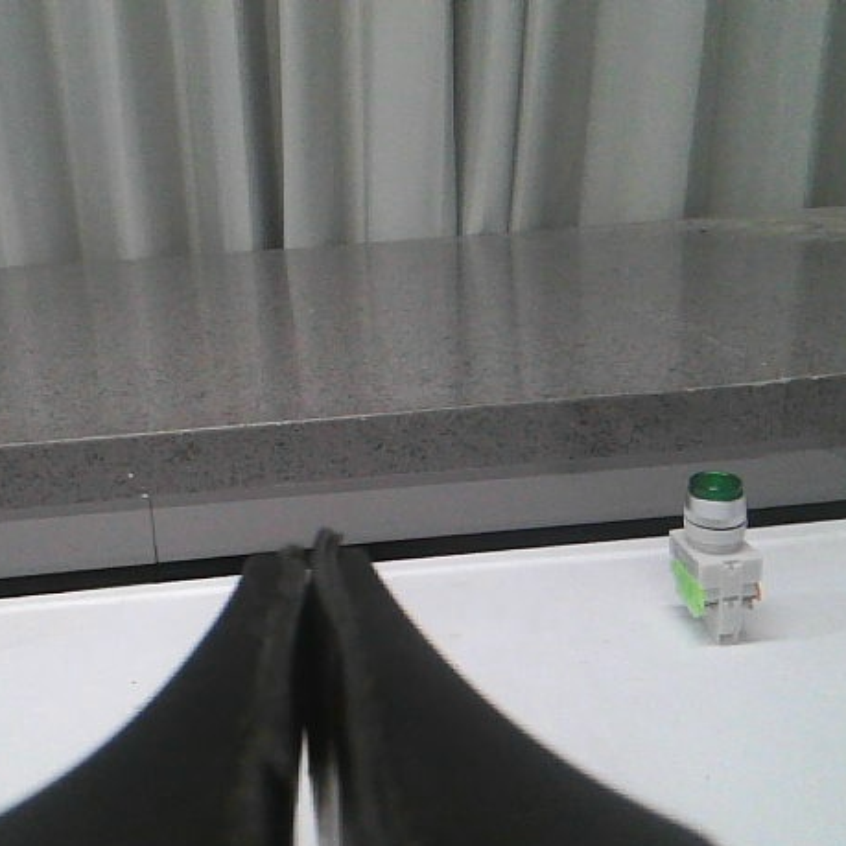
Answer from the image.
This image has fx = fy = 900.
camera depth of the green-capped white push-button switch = 43.6 cm
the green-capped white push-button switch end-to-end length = 8.6 cm
